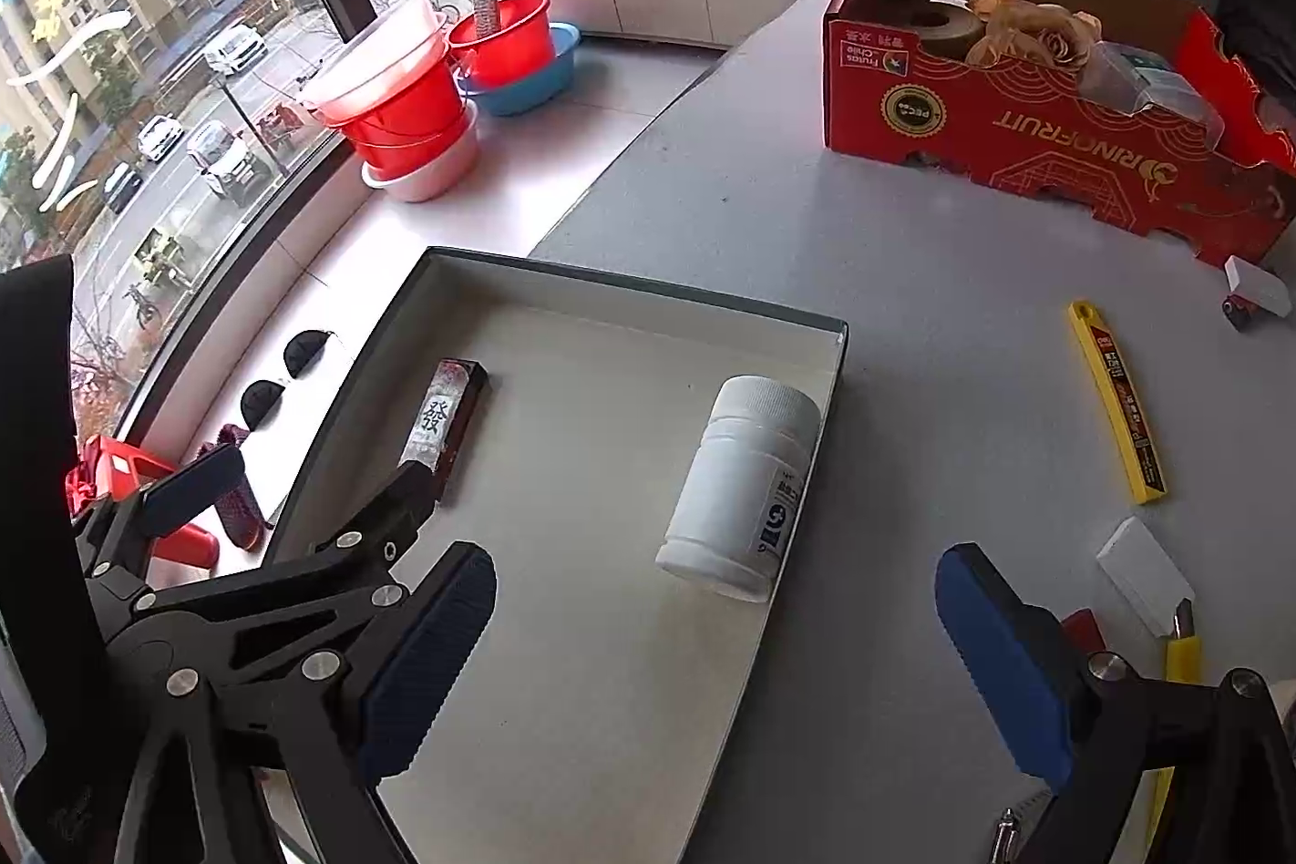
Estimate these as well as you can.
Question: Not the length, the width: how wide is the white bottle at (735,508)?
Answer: 3.6 centimeters

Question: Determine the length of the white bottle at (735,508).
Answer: 7.1 centimeters

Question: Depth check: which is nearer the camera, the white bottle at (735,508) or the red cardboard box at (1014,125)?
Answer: the white bottle

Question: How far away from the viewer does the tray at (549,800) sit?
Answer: 16.1 centimeters

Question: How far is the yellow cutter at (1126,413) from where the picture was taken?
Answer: 19.8 centimeters

